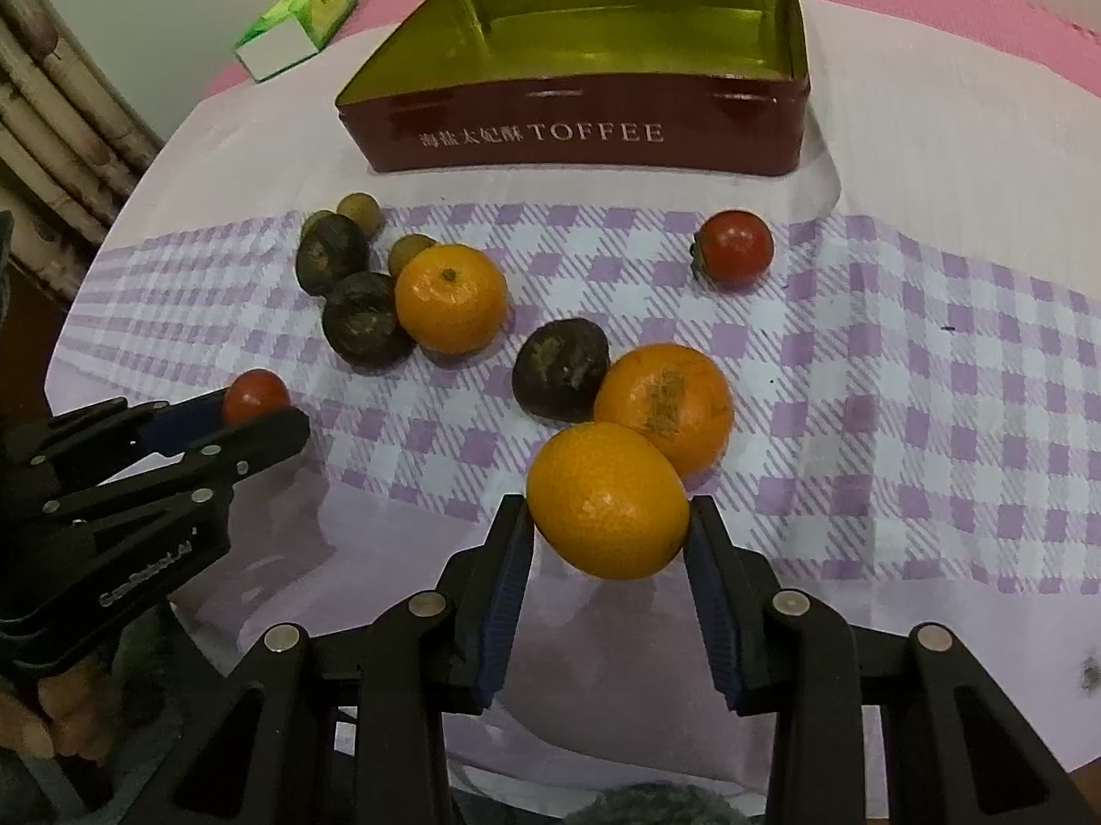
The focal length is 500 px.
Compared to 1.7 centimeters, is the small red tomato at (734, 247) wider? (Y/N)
Y.

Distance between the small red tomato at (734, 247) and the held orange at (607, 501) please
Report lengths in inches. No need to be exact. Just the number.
4

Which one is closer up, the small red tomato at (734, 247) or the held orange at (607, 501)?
held orange

